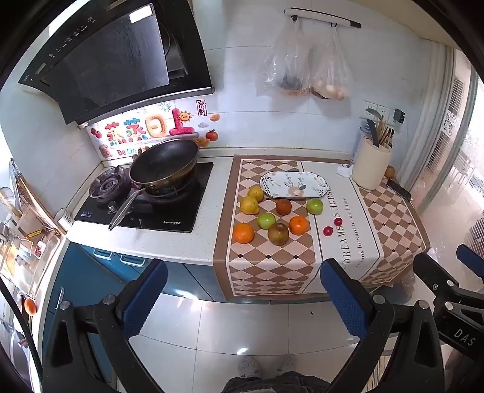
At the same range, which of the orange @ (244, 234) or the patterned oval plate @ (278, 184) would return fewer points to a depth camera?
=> the orange
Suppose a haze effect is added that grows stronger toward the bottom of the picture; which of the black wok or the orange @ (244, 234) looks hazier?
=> the orange
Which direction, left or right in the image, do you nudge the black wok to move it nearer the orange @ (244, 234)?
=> right
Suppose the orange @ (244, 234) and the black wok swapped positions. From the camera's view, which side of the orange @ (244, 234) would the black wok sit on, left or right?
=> right
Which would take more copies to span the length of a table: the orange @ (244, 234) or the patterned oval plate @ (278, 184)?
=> the orange
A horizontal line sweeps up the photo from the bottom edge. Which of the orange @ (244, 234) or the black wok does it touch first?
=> the orange
